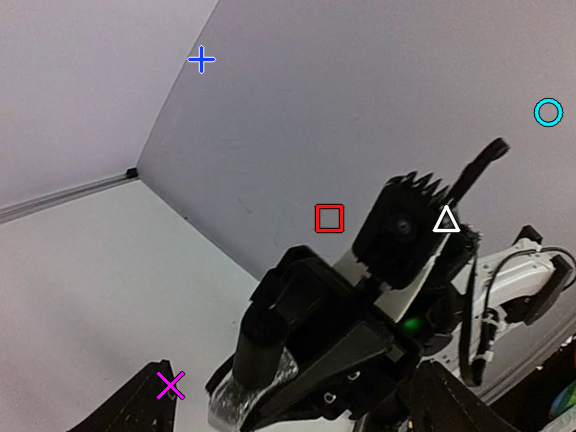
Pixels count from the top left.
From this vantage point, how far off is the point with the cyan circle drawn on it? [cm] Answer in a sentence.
The estimated depth of the point with the cyan circle drawn on it from the camera is 54.3 cm.
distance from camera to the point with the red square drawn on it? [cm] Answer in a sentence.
Relative to the camera, the point with the red square drawn on it sits at a depth of 75.0 cm.
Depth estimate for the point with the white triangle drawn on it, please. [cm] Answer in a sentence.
From the viewpoint of this photo, the point with the white triangle drawn on it is 14.5 cm away.
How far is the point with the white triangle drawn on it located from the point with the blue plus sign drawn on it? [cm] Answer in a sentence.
The actual distance between the point with the white triangle drawn on it and the point with the blue plus sign drawn on it is close to 74.8 cm.
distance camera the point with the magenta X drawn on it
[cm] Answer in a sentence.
The distance between the lens and the point with the magenta X drawn on it is 9.6 cm.
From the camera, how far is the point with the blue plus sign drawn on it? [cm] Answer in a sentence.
The camera is separated from the point with the blue plus sign drawn on it by 75.1 cm.
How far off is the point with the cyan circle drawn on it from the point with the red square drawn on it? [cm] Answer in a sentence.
Taking depth into account, the point with the red square drawn on it and the point with the cyan circle drawn on it are 49.4 cm apart.
